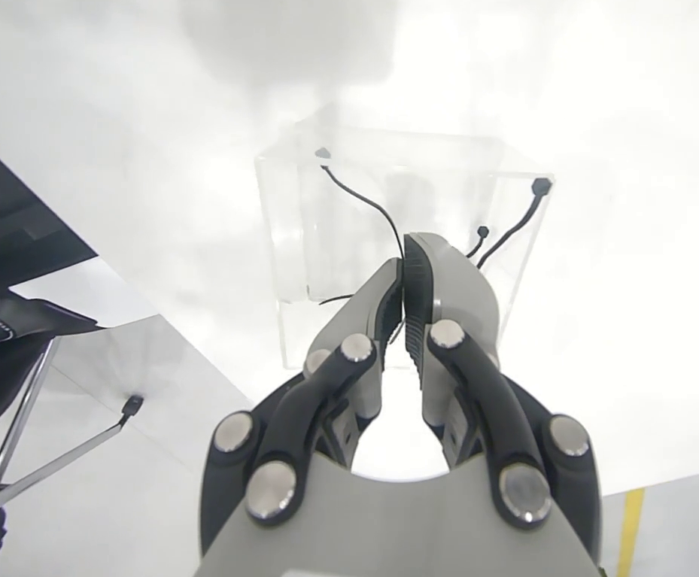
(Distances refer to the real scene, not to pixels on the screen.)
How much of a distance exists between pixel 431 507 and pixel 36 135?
7.86 inches

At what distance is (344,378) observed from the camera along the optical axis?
0.082 metres

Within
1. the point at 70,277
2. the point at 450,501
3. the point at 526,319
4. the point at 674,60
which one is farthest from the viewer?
the point at 70,277

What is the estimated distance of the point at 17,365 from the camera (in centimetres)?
76.0

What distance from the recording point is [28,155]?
6.40 inches

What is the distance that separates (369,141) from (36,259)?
2.173ft

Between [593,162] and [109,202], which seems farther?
[109,202]

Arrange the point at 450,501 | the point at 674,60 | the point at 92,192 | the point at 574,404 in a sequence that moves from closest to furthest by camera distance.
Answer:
the point at 450,501 → the point at 674,60 → the point at 92,192 → the point at 574,404

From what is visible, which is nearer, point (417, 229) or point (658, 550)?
point (417, 229)

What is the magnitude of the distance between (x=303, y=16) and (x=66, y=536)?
2.818m

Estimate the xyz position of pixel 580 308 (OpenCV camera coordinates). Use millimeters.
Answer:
(140, 12, 184)

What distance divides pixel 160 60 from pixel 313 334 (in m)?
0.151

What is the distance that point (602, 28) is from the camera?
0.336ft

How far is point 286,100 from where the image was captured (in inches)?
5.27

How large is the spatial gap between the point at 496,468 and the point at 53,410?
5.998ft

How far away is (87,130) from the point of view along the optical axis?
152mm

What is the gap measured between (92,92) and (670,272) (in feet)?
0.949

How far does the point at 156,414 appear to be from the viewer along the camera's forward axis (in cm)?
145.0

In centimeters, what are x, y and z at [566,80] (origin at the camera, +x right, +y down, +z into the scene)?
(8.7, -8.4, 11.4)

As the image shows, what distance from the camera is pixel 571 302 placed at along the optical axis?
0.183 meters

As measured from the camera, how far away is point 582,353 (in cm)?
20.7

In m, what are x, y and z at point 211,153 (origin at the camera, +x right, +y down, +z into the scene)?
(-0.059, -0.060, 0.152)

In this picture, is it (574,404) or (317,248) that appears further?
(574,404)
